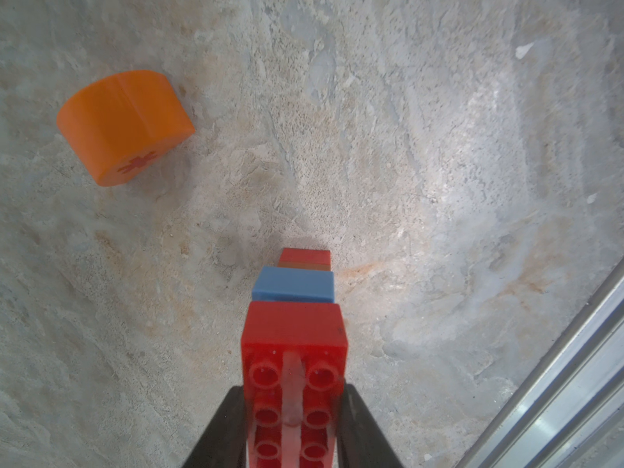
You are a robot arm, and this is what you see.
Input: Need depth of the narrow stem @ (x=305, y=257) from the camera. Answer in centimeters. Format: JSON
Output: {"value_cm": 16}
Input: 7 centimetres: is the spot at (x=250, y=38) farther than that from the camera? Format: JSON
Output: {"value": true}
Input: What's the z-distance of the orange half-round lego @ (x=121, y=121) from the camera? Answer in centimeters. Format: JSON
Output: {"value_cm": 12}
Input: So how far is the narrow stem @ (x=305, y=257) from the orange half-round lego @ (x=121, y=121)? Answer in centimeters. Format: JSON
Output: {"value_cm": 11}
